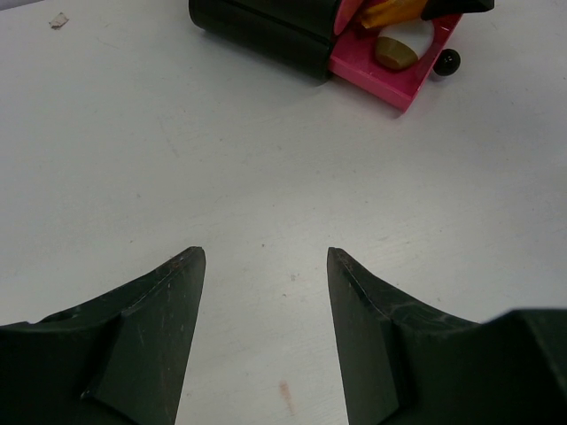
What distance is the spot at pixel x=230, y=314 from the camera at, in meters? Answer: The depth is 0.337 m.
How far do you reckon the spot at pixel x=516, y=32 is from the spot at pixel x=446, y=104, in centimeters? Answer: roughly 16.2 cm
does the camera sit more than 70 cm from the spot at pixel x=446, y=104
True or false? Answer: false
